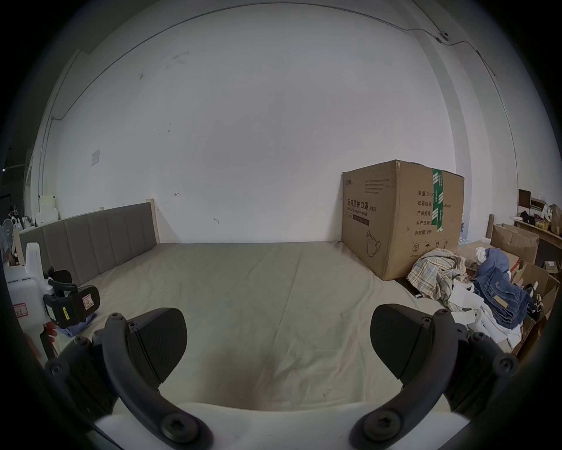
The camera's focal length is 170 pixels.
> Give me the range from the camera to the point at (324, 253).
0.939 m
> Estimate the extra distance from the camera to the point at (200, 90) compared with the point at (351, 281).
0.331 m
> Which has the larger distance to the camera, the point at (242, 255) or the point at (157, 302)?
the point at (242, 255)
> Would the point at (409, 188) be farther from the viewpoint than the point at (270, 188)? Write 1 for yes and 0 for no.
0
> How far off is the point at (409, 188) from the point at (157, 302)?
1.039 m
